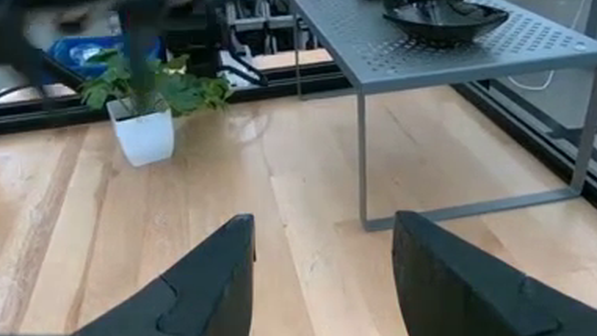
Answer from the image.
Measured from the camera, the spot at (196, 145) is 65.4 cm away.
Measured point to point, the spot at (188, 247) and the spot at (376, 99) are 38.0 cm apart.
The spot at (188, 247) has a depth from the camera of 48.6 cm.
The camera sees the spot at (276, 270) at a depth of 45.6 cm.
Between the spot at (157, 322) and the spot at (376, 99), the lens is nearest to the spot at (157, 322).
The picture puts the spot at (93, 154) at a depth of 64.4 cm.
The depth at the spot at (492, 118) is 67.1 cm.
